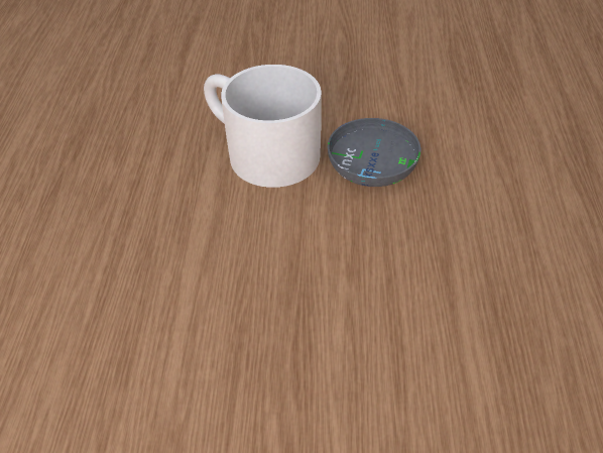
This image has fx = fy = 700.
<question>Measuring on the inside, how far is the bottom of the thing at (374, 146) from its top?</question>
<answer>0.9 centimeters</answer>
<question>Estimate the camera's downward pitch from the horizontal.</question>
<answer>46 deg</answer>
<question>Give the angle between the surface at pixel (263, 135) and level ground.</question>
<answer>90 deg</answer>
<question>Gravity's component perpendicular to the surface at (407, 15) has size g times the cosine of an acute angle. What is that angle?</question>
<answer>0 deg</answer>
